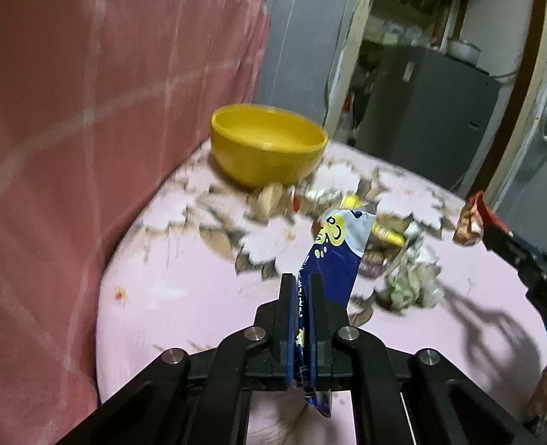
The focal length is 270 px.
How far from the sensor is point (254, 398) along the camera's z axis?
0.12 m

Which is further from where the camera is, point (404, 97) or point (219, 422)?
point (404, 97)

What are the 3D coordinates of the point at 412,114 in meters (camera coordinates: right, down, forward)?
(0.591, -0.464, 0.953)

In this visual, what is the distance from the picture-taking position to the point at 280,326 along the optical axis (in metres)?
0.08

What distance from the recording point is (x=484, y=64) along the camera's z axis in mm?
914

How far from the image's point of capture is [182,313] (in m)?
0.15

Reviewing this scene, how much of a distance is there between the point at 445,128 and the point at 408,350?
118.4 centimetres

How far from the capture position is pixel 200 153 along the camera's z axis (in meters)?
0.32

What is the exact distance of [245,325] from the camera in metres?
0.15

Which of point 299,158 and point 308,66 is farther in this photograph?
point 308,66

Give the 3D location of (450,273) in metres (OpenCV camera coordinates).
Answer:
(0.185, 0.056, 0.231)

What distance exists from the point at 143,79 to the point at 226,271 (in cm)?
15.5

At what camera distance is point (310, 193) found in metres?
0.27

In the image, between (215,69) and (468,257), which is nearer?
(468,257)

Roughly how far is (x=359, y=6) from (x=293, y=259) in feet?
2.23

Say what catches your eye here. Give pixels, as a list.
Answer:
- yellow smiley (336, 231)

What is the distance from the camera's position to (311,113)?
68.5 cm

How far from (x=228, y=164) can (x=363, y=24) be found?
59.1cm
